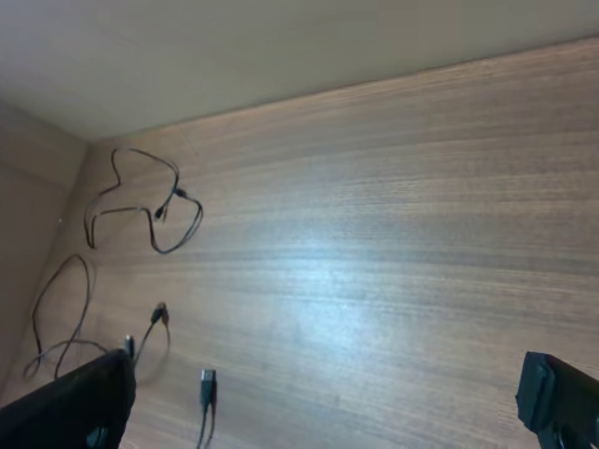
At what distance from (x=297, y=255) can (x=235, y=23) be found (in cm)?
27.8

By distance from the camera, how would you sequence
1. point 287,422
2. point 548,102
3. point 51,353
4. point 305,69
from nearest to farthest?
point 548,102, point 287,422, point 305,69, point 51,353

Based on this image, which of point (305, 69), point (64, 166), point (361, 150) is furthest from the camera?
point (64, 166)

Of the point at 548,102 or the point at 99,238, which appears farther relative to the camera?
the point at 99,238

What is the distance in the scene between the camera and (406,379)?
371 millimetres

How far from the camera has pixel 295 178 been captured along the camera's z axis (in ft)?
1.746

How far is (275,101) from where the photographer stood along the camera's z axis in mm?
604

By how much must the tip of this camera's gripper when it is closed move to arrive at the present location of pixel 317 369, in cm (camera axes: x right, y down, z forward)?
(1.2, 12.0, 33.5)

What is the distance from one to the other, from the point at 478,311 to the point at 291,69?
373 mm

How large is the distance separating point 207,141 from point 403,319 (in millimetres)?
440

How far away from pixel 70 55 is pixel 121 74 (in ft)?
0.222

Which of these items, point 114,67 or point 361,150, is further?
point 114,67

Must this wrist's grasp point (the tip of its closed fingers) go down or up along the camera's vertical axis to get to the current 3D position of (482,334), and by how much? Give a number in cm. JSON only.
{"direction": "down", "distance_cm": 6.3}

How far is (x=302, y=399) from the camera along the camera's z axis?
16.87 inches

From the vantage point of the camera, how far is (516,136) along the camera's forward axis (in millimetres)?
378

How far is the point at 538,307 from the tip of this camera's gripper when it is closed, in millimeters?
302

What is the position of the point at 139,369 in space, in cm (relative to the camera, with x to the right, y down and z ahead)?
(-22.7, 20.8, 59.8)

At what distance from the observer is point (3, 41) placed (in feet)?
1.996

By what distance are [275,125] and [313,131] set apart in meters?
0.075

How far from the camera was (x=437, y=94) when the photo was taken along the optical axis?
0.445 meters

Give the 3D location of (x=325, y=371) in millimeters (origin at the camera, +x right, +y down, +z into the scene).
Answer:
(28, 154, 424)

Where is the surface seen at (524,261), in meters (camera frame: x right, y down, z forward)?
(0.199, 0.032, 0.340)

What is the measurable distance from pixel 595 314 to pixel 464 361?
11.1 centimetres

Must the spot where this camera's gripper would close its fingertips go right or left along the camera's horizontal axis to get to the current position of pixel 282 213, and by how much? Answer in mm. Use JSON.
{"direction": "left", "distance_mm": 28}

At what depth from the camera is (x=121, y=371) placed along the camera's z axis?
0.093 m

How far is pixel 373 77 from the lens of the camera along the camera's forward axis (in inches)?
19.88
